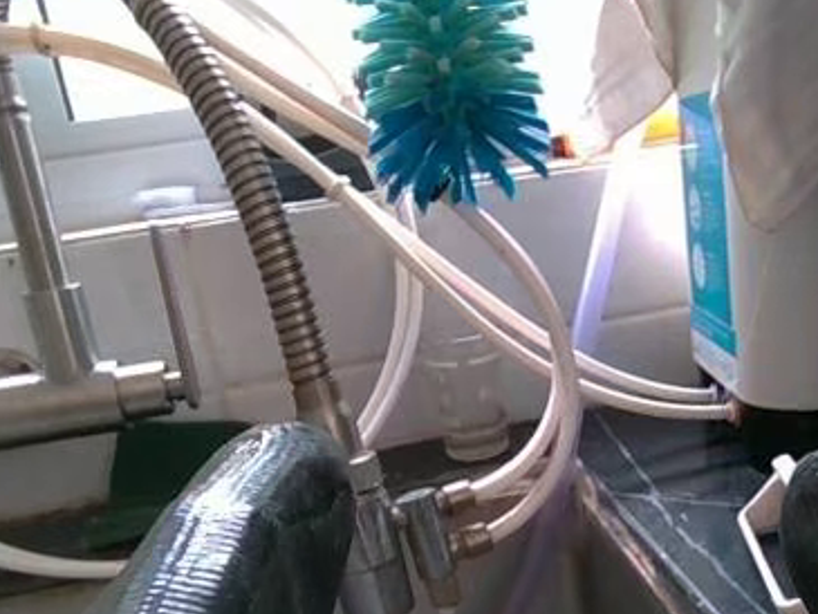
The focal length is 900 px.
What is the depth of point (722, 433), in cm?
40.3
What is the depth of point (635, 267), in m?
0.426
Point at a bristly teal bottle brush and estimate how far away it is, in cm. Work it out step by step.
Pixel: (449, 88)
Edge pixels: (371, 52), (512, 29)
Size in the image = sqrt((512 - 371)^2 + (52 - 29)^2) = 143 px
Physical size: about 4.4 cm
Distance from the camera = focal length * physical size / size in the image = 900 * 4.4 / 143 = 27.7 cm
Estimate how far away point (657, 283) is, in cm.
43.4
